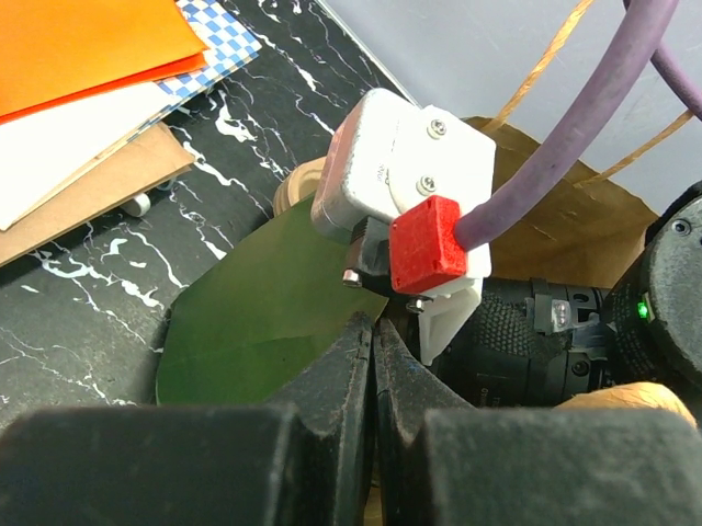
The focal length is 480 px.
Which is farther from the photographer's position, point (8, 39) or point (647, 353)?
point (8, 39)

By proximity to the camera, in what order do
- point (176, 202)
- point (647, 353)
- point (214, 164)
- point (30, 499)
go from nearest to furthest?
1. point (30, 499)
2. point (647, 353)
3. point (176, 202)
4. point (214, 164)

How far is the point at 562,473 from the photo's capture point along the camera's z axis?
0.030m

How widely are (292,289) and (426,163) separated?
0.083 meters

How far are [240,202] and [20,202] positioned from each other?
170mm

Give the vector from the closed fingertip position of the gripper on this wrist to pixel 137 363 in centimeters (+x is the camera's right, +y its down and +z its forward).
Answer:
(-15.8, 5.2, 19.5)

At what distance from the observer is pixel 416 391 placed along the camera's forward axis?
0.085m

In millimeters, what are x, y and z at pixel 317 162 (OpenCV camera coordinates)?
(-28, -85, 407)

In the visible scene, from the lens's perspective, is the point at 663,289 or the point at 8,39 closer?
the point at 663,289

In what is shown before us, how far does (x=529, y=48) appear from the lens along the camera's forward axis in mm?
550

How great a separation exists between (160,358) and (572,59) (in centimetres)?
53.1

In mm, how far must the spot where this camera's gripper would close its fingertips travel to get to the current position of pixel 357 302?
10

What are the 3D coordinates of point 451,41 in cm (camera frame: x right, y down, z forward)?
(12.7, -27.9, 58.9)

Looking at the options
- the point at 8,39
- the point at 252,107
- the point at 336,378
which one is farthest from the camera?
the point at 252,107

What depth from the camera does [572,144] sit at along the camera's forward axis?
8.3 cm

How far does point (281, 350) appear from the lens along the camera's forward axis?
186 mm

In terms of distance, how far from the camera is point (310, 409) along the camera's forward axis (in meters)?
0.077

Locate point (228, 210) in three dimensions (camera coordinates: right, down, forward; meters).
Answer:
(-0.107, -0.046, 0.425)

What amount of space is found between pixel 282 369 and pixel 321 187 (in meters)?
0.082

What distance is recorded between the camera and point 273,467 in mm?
32

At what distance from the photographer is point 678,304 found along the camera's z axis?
0.327 ft

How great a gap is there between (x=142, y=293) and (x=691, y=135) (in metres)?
0.596

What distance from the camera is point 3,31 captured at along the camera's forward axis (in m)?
0.322

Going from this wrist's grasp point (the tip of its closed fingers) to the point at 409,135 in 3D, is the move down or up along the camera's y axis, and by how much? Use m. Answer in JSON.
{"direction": "up", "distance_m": 0.054}

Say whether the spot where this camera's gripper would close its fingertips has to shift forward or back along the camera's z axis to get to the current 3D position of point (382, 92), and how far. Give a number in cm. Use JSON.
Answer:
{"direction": "back", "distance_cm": 1.9}

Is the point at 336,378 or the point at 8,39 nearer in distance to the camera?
the point at 336,378

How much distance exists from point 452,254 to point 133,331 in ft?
1.020
